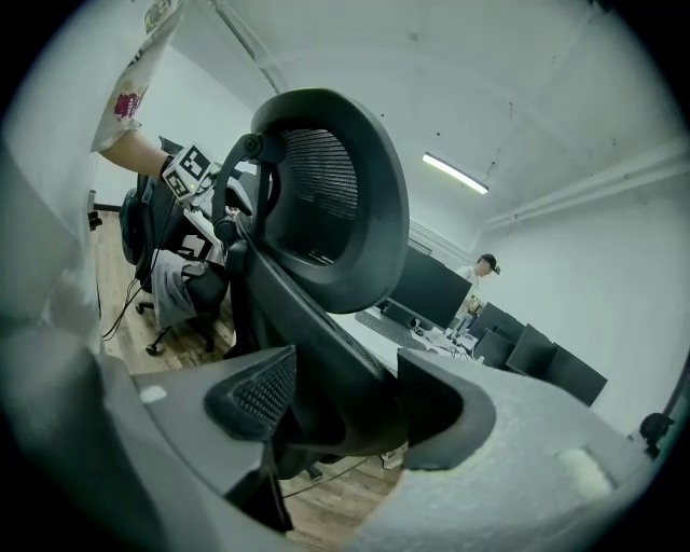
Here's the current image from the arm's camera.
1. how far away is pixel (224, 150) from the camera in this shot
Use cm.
204.7
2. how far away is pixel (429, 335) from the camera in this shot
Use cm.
95.0
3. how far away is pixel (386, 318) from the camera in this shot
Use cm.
91.1
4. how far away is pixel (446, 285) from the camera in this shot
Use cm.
79.4
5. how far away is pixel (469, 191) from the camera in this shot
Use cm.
249.3
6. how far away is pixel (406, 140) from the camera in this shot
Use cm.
243.6
